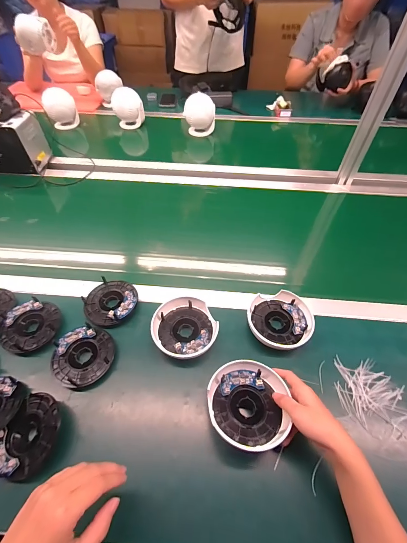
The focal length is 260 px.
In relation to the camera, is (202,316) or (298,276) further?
(298,276)

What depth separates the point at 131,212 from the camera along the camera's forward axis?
1.910 meters

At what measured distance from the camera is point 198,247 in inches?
84.77

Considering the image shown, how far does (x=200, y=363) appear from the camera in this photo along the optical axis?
1.497 ft

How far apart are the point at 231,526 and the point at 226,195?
1.840 meters

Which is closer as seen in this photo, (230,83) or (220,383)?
(220,383)

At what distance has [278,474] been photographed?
1.186ft

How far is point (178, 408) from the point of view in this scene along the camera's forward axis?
1.347 feet

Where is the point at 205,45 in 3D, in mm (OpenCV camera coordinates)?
(11, -1125, 1297)

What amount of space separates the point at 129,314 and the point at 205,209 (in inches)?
63.67

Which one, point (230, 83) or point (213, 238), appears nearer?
point (230, 83)

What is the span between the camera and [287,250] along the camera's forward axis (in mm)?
1923

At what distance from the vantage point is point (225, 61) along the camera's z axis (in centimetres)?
136.1

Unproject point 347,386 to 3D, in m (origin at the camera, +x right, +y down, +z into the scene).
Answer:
(0.239, 0.191, 0.433)

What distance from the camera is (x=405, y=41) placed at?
0.565 m

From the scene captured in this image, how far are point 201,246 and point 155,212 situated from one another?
1.492 feet

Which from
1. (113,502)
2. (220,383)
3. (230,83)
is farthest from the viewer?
(230,83)

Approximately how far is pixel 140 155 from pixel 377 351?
3.732 feet

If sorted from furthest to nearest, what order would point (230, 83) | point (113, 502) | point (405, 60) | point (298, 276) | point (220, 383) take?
point (230, 83) → point (298, 276) → point (405, 60) → point (220, 383) → point (113, 502)

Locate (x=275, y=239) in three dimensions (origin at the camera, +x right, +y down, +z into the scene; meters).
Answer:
(0.538, -0.243, 1.958)

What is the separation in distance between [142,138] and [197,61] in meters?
0.611

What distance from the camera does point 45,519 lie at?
0.738ft

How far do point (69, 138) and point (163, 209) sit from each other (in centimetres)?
90.5
